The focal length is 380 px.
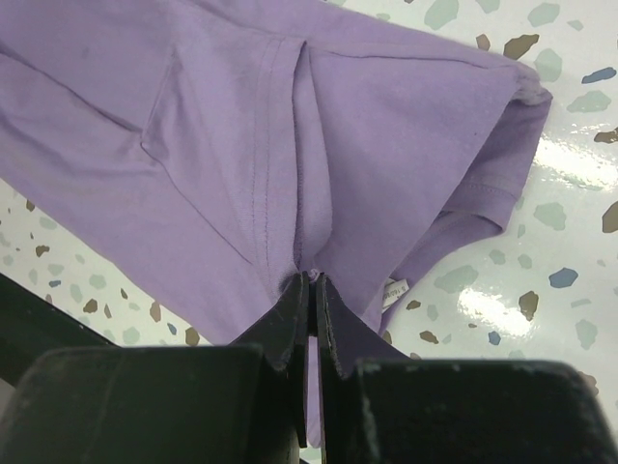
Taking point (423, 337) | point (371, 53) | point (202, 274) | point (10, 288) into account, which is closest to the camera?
point (371, 53)

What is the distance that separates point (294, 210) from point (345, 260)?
71 mm

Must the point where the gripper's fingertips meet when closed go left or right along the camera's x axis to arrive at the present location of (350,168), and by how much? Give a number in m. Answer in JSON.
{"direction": "right", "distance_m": 0.021}

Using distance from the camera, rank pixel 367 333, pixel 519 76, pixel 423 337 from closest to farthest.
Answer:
pixel 367 333, pixel 519 76, pixel 423 337

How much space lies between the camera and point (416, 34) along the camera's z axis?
230 mm

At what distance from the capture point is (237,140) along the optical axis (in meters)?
0.20

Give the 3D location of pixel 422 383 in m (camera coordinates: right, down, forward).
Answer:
(0.009, 0.012, 0.032)

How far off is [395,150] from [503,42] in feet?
0.29

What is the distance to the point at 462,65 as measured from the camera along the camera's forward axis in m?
0.21

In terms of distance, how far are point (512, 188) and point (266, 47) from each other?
17.3 centimetres

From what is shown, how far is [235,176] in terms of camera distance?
0.19m

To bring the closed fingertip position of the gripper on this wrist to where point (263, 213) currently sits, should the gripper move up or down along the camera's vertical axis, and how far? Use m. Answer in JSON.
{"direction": "up", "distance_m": 0.029}

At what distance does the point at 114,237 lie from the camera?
32.2cm

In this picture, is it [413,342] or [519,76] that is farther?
[413,342]

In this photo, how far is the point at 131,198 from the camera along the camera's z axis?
1.020 feet

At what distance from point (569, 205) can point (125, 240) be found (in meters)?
0.33

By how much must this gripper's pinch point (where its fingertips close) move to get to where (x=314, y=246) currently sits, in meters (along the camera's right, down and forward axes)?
(0.000, -0.014, 0.026)

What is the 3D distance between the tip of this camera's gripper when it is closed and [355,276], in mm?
87

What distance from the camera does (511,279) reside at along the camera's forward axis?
242 millimetres

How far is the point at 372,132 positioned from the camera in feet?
0.74

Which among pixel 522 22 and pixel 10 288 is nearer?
pixel 522 22

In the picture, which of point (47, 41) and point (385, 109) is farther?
point (47, 41)

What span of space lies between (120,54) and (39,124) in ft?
0.33

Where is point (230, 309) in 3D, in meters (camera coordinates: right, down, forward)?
(-0.069, 0.057, 0.301)

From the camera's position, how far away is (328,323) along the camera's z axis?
0.307ft

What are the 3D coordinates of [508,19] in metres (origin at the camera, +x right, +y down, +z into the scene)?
(0.112, -0.127, 0.219)

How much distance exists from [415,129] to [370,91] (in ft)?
0.12
